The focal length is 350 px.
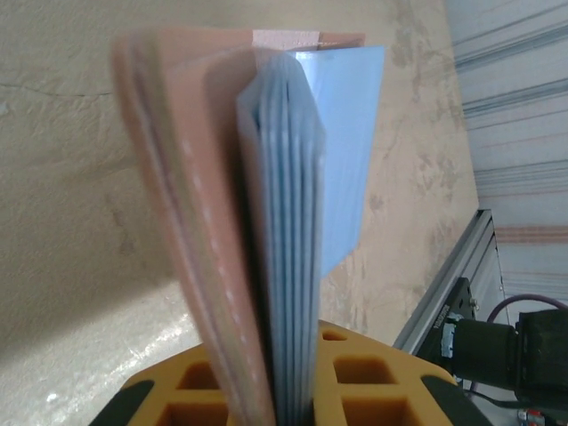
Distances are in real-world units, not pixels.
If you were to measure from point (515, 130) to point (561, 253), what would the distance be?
0.717ft

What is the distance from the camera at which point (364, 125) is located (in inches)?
5.58

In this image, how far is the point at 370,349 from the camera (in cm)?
7.4

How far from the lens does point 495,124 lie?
552mm

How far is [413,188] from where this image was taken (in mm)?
359

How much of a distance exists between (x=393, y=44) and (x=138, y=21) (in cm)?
27.4

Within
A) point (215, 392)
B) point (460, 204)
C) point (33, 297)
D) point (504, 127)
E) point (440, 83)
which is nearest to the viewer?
point (215, 392)

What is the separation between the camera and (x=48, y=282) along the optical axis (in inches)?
4.63

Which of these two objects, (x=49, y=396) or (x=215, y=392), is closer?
(x=215, y=392)

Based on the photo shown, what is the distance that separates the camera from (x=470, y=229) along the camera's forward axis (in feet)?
1.661

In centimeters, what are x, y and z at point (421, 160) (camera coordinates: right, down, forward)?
(15.1, -5.8, 38.0)

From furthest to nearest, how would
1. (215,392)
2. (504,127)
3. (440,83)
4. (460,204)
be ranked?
(504,127)
(460,204)
(440,83)
(215,392)

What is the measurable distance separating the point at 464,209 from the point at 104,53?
0.483 metres

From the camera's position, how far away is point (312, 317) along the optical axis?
5.3 cm

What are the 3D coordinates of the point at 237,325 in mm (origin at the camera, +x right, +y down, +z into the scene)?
(-6, 15, 45)

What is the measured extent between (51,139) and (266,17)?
0.477 feet

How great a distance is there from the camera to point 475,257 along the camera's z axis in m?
0.512

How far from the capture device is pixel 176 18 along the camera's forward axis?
0.527 feet

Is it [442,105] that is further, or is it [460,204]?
[460,204]

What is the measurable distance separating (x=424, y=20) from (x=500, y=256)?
1.427ft

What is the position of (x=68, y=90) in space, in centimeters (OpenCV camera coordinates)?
(-7.9, -4.5, 12.5)
